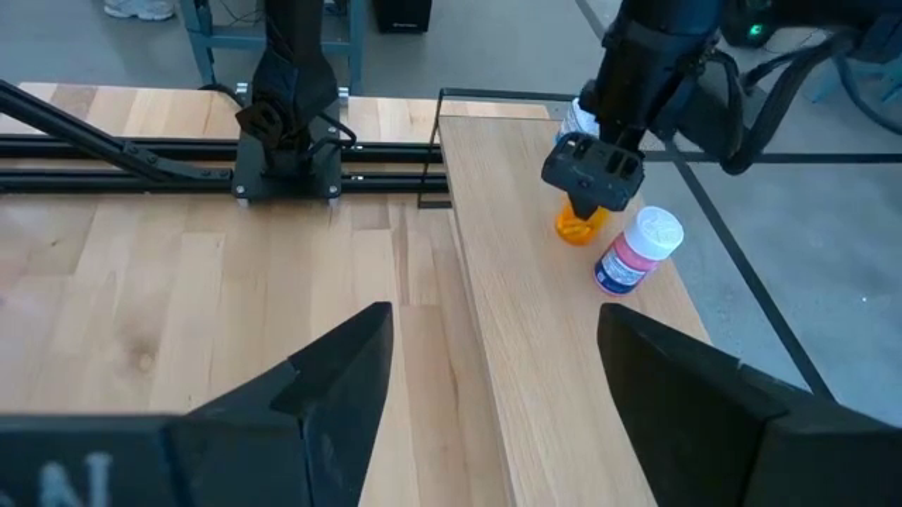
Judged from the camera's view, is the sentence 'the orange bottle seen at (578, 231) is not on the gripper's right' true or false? false
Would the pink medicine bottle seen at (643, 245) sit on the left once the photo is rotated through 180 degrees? yes
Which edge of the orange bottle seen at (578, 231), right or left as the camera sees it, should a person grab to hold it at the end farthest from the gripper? right
